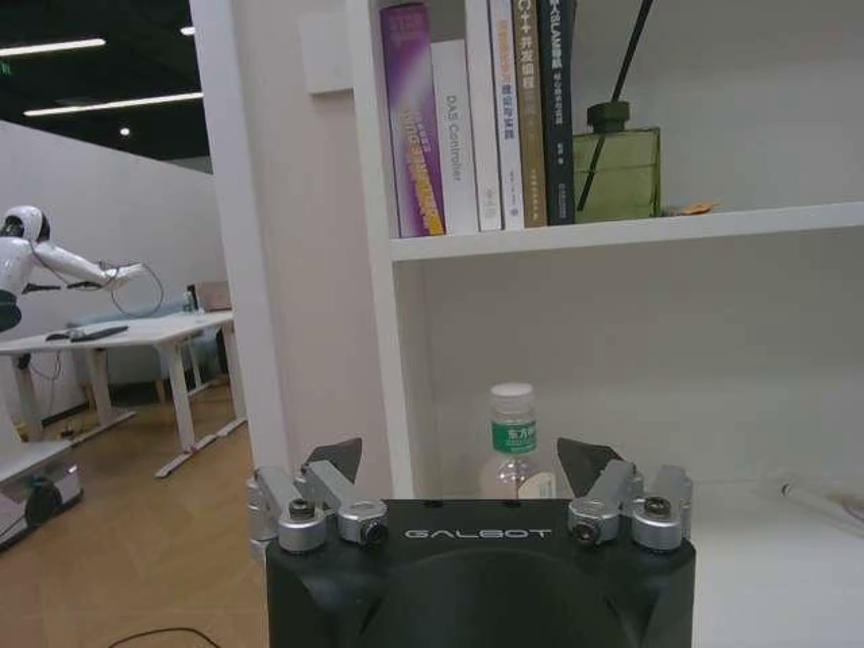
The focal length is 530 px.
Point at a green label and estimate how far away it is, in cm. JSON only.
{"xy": [515, 439], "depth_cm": 47.4}
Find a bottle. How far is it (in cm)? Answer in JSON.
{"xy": [510, 475], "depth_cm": 47.6}
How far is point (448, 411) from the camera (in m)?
0.70
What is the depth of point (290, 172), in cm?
67.9
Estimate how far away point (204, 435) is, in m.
3.31
